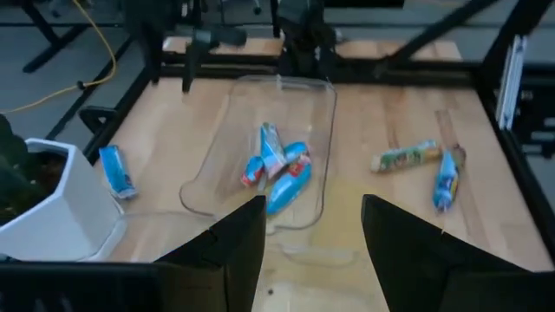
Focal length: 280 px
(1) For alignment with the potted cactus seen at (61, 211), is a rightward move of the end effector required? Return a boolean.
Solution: false
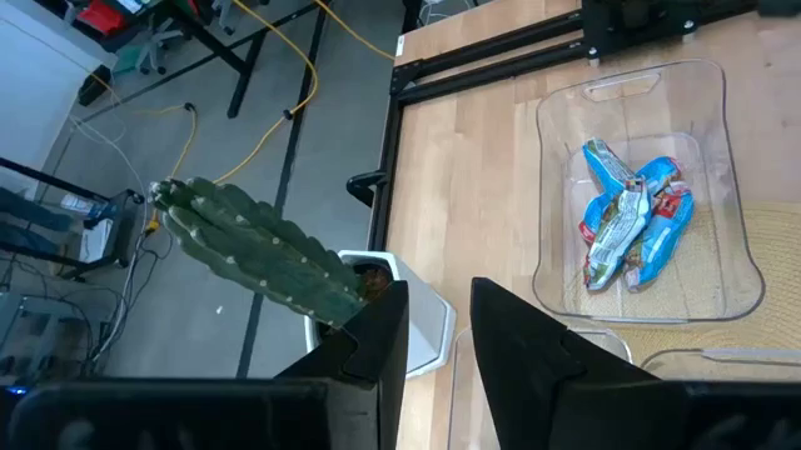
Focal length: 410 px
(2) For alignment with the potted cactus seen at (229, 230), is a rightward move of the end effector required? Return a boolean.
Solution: false
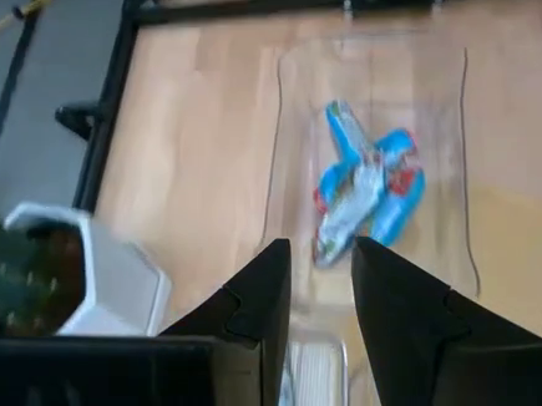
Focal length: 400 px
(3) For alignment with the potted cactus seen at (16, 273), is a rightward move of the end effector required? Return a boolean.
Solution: false
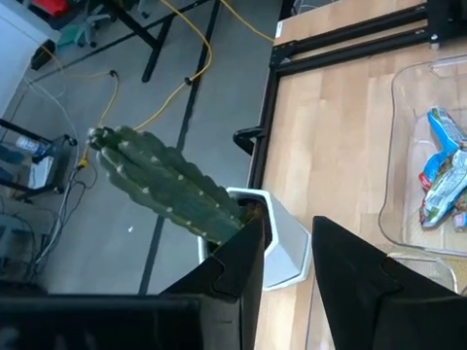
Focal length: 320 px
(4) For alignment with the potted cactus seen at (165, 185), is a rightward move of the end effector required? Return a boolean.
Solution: false
